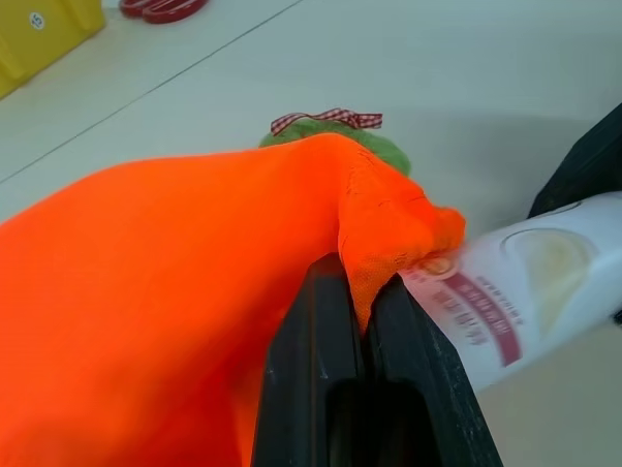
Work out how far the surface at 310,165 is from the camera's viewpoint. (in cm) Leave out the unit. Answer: 10.3
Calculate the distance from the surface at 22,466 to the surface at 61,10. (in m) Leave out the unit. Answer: 0.394
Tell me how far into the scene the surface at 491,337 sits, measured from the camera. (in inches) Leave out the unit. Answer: 3.9
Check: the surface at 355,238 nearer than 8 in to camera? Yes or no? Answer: yes
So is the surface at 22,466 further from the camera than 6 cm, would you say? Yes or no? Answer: yes
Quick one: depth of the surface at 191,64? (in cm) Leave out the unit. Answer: 31.9
